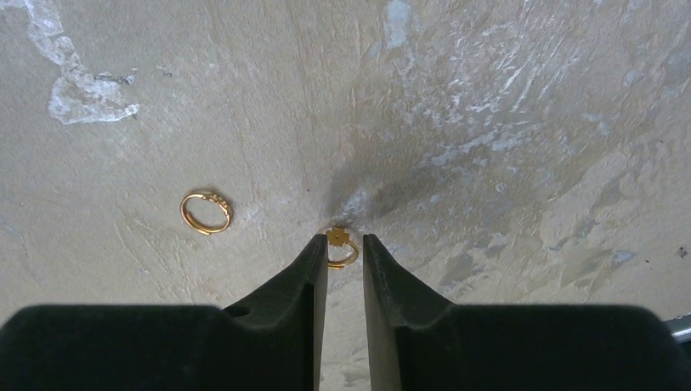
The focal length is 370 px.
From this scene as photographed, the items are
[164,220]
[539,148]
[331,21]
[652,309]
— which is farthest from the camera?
[652,309]

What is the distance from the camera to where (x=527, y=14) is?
11.7cm

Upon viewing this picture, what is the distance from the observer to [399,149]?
0.143 metres

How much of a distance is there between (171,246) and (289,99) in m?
0.092

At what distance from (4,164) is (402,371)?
0.179 m

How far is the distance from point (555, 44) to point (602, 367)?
122mm

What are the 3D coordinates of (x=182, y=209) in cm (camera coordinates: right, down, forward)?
(-7.0, 0.6, 15.8)

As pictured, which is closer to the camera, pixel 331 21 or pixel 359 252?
pixel 331 21

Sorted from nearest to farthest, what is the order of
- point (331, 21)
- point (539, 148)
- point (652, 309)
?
point (331, 21) < point (539, 148) < point (652, 309)

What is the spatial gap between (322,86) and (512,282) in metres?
0.130

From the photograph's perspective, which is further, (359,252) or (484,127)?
(359,252)

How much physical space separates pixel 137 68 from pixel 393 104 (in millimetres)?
90

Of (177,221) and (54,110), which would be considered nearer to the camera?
(54,110)

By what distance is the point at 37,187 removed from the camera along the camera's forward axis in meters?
0.155

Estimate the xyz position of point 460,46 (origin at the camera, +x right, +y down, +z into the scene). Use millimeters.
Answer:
(38, -50, 123)

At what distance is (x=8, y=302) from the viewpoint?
0.630ft

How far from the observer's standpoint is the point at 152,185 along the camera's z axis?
153 millimetres

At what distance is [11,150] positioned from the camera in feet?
0.478

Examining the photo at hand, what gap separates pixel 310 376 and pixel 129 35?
12.1 centimetres

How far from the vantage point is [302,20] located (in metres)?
0.120

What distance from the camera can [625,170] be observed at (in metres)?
0.146

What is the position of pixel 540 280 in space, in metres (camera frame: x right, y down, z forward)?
(0.096, 0.041, 0.178)

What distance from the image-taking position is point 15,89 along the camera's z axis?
133 mm
